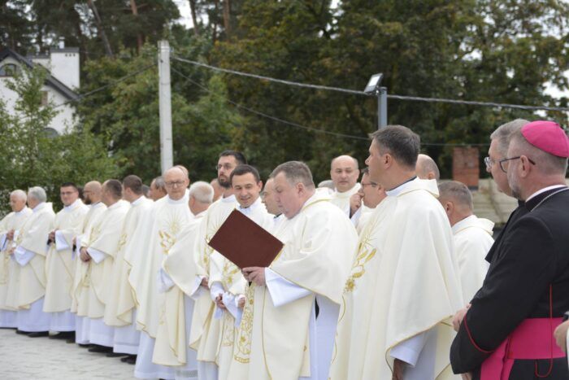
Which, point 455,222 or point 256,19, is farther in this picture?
point 256,19

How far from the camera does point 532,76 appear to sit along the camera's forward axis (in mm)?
28969

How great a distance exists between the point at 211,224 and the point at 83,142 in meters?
11.1

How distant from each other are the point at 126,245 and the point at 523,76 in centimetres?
2189

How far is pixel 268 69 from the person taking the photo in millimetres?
27266

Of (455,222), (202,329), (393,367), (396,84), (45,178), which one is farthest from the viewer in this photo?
(396,84)

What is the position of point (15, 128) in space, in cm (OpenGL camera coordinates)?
(-569, 129, -1725)

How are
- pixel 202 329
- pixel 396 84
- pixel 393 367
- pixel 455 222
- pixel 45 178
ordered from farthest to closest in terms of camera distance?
pixel 396 84 → pixel 45 178 → pixel 202 329 → pixel 455 222 → pixel 393 367

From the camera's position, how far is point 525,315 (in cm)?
332

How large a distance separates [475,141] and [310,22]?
740 centimetres

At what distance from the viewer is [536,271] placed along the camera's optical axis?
3240 millimetres

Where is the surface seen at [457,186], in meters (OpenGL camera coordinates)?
(1.19, 0.02, -5.60)

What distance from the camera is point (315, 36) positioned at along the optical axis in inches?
1102

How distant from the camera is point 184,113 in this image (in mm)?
28375

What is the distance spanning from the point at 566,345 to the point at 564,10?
28.7 metres

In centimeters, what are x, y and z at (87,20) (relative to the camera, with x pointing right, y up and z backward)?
(-938, 805, -3878)

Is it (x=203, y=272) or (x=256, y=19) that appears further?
(x=256, y=19)

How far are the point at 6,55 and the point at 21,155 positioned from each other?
2050 cm

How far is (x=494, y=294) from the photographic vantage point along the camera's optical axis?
11.0ft

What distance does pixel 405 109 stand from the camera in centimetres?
2658

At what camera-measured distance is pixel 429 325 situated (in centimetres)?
427

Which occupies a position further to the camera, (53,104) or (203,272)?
(53,104)

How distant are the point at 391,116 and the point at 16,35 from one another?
21.3 m
